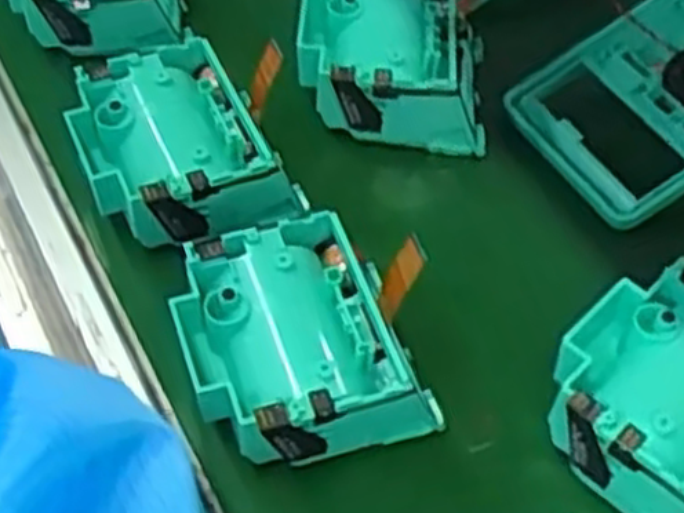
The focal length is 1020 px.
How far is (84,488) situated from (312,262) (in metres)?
0.115

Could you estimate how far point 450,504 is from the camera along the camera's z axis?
1.114ft

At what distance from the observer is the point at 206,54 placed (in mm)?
412

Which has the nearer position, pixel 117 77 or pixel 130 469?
pixel 130 469

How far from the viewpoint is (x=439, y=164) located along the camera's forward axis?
0.433 metres

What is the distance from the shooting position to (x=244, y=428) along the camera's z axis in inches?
12.20

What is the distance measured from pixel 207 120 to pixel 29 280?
0.298 feet

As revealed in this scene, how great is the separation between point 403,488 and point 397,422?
0.025 m

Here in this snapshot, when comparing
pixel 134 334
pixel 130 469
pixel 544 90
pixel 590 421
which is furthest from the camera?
pixel 544 90

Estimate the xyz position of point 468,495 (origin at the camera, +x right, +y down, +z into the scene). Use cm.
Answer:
(4.2, 7.9, 34.1)

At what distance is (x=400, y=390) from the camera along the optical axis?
1.039ft

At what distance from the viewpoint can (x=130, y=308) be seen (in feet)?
1.258

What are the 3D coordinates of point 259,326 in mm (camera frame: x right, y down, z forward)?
(-27, 23, 334)

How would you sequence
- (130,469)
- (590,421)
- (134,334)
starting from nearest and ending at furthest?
1. (130,469)
2. (590,421)
3. (134,334)

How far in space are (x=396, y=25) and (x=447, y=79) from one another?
0.041 meters

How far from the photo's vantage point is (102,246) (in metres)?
0.394

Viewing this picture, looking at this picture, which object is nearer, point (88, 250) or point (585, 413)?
point (585, 413)

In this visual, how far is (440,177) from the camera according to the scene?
0.435 m

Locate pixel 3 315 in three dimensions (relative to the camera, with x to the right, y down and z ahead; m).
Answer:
(-0.128, 0.022, 0.377)

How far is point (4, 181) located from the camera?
1.328 ft

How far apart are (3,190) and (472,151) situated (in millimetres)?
192

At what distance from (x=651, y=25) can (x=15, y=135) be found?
0.920ft

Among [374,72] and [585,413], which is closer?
[585,413]
